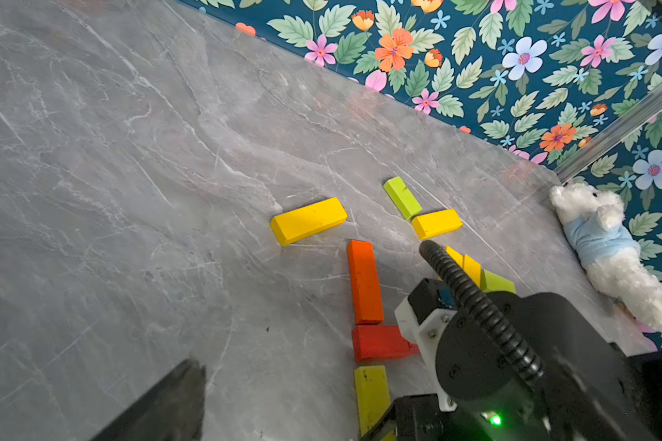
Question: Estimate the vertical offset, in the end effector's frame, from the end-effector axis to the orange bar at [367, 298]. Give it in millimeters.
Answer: The gripper should go 191 millimetres down.

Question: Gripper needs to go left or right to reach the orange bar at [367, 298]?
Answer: It's left for the orange bar at [367, 298].

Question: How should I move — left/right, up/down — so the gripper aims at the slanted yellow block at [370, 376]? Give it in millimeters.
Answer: That's 8 millimetres left and 217 millimetres down.

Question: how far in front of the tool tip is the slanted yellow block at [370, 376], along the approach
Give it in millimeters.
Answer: Close to 153 millimetres.

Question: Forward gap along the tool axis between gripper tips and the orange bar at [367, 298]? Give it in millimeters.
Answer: It's 220 millimetres.

